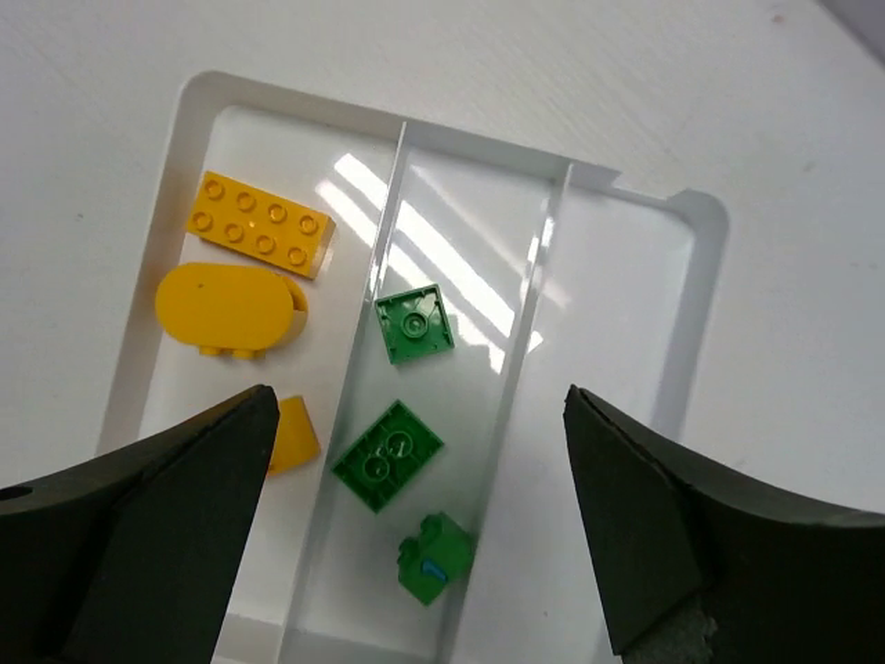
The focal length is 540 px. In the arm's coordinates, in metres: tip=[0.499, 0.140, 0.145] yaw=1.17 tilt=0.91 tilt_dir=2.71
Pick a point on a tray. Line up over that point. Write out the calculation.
Tray: at (609, 305)
Where the gripper would land: (423, 378)
Gap right in the picture ≈ 0.097 m
Gap up in the picture ≈ 0.038 m
Picture right, in the arm's axes = (cos(yaw), sin(yaw)) = (cos(1.17), sin(1.17)) = (0.390, 0.921)
Picture up, in the arm's axes = (-sin(yaw), cos(yaw)) = (-0.921, 0.390)
Move = gap right · picture right + gap up · picture up = 0.097 · (0.390, 0.921) + 0.038 · (-0.921, 0.390) = (0.003, 0.104) m
Target = tip + move = (0.499, 0.140) + (0.003, 0.104) = (0.502, 0.244) m
Distance to move = √(0.003² + 0.104²) = 0.104 m
Lined up before moving (within 0.02 m)? 0.104 ≥ 0.02, so no
